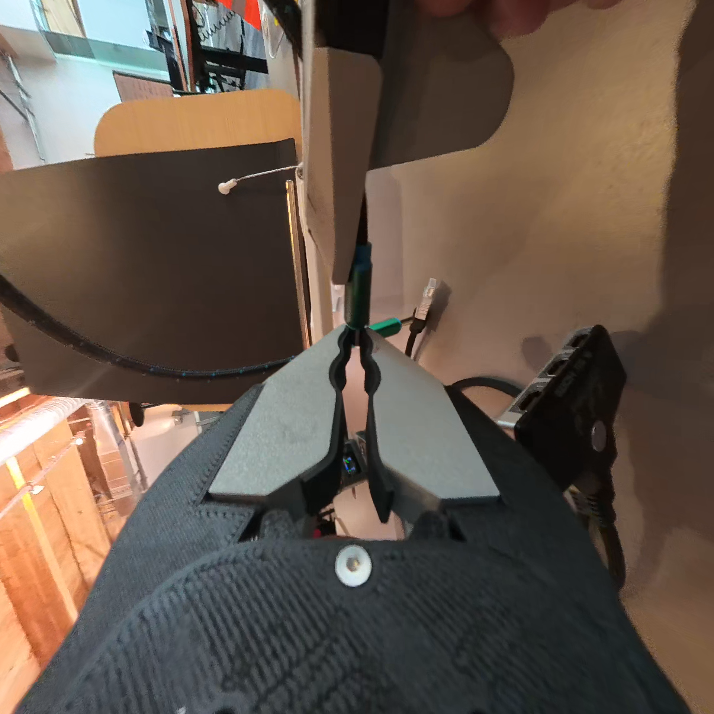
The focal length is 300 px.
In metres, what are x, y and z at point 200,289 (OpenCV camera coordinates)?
(-0.182, -0.078, 0.348)

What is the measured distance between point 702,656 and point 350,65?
0.979ft

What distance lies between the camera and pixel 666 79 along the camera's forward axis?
0.423 feet

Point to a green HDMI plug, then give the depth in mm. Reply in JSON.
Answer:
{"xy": [358, 293], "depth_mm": 116}

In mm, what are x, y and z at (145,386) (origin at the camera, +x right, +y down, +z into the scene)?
(-285, 39, 403)

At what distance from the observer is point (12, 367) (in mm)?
3841

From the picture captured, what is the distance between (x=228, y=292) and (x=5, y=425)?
152.68 inches

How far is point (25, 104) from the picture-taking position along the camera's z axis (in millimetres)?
4703

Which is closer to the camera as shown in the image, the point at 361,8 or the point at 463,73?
the point at 361,8

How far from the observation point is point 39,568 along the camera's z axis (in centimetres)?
323.7

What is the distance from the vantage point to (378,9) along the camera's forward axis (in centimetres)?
6.1

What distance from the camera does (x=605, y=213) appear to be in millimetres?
157

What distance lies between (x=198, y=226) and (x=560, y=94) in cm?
32.6

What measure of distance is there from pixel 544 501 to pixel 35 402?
16.751ft

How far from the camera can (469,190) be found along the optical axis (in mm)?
229

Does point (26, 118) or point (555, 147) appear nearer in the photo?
point (555, 147)

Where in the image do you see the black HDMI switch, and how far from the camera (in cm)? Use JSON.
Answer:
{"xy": [572, 394], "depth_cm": 12.7}

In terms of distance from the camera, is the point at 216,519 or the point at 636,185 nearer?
the point at 216,519

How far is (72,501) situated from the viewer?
4278 mm
